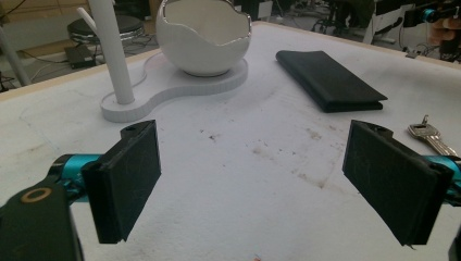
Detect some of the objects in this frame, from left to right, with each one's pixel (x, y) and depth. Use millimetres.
1. white stand: [102, 11]; 223 mm
2. black round stool: [129, 27]; 1018 mm
3. white stand: [163, 82]; 331 mm
4. white ceramic bowl: [199, 37]; 287 mm
5. black folded wallet: [331, 85]; 333 mm
6. silver key: [425, 132]; 278 mm

